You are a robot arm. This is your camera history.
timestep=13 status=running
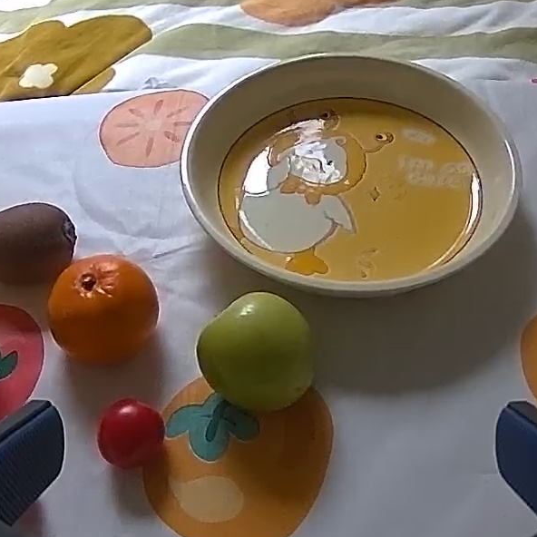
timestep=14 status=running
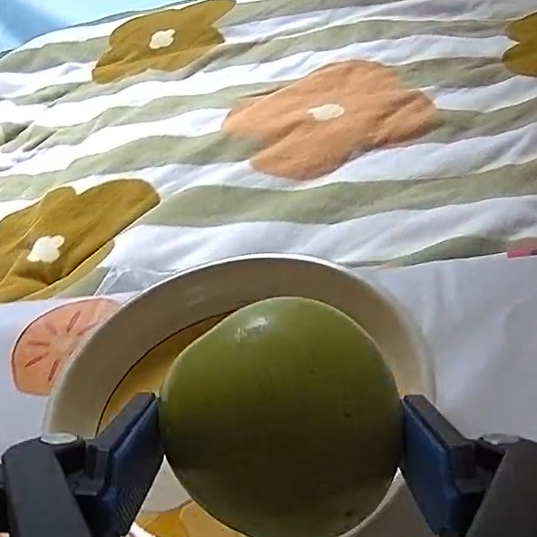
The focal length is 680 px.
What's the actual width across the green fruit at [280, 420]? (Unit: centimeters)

4.7 cm.

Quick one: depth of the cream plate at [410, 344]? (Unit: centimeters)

32.7 cm.

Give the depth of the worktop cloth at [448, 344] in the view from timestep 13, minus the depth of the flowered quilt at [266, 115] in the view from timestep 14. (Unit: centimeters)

-59.8 cm.

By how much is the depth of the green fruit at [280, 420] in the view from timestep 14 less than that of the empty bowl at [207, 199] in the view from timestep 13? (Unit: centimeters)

27.6 cm.

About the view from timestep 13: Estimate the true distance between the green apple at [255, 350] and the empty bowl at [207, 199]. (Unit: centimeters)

12.0 cm.

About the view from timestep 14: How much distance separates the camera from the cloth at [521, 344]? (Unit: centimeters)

35.0 cm.

